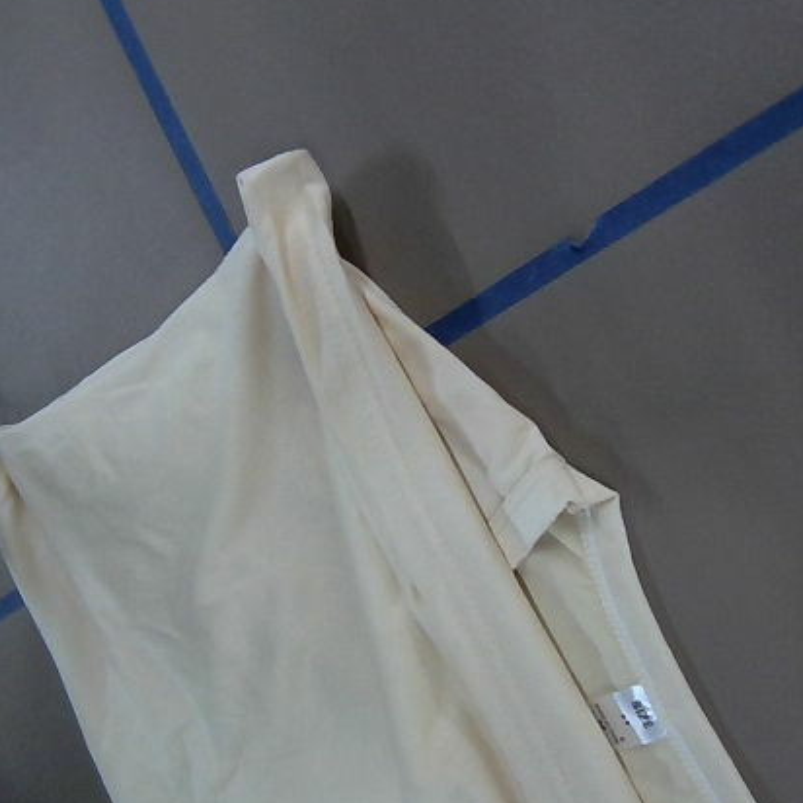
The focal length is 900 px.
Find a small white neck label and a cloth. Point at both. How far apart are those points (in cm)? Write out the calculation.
Small white neck label: at (626, 712), depth ≈ 30.7 cm
Cloth: at (336, 605), depth ≈ 36.1 cm
Gap in the image plane ≈ 11.0 cm
Depth gap = 36.1 - 30.7 = 5.4 cm
Straight-line distance = sqrt(gap in the image plane^2 + depth gap^2) = sqrt(11.0^2 + 5.4^2) = 12.3 cm
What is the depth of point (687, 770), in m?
0.30
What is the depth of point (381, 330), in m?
0.32
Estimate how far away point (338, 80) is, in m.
0.33
